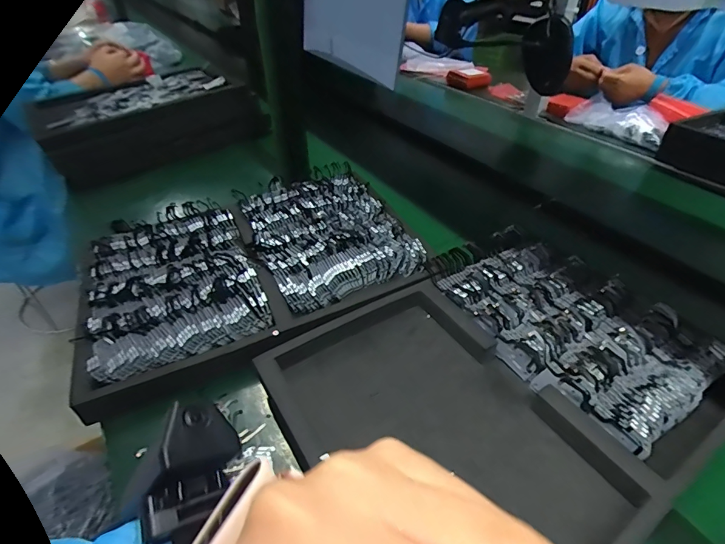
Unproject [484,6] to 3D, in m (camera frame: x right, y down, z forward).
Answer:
(0.265, -0.577, 0.863)

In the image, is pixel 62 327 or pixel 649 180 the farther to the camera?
pixel 62 327

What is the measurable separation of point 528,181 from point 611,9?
1.940ft

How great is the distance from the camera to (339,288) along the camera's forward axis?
0.50 meters

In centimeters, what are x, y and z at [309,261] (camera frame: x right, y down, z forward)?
(-6.9, -1.3, 51.6)

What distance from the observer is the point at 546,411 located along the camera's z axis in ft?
1.20

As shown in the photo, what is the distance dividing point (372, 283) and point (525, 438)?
251 millimetres

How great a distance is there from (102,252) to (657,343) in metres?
0.68

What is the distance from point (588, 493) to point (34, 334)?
169.4 cm

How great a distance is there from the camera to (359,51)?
106.2cm

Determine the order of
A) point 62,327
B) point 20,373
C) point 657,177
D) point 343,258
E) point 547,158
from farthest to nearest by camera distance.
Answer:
point 62,327 > point 20,373 > point 547,158 > point 657,177 > point 343,258

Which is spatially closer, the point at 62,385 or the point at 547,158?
the point at 547,158

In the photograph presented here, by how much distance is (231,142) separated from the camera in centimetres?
88.4

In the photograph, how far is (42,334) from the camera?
54.48 inches

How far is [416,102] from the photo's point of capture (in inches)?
51.52

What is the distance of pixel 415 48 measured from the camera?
1.45 metres

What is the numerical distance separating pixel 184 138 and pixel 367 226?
0.48 m

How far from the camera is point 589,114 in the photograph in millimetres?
950

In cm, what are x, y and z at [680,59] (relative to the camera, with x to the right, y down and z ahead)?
(86.0, -57.5, 107.0)

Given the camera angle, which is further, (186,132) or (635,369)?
(186,132)

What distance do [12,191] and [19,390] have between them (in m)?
0.63

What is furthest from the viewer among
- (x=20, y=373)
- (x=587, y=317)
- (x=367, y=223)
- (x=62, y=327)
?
(x=62, y=327)

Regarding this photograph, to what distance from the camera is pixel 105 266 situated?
0.52 meters
